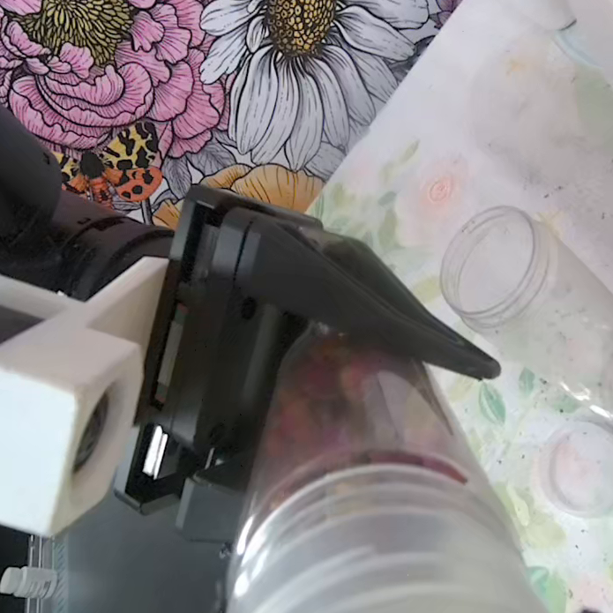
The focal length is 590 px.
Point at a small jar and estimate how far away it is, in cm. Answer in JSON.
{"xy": [522, 290], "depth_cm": 25.0}
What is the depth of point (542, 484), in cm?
39.8
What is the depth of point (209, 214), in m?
0.179
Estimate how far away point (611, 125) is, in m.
0.464
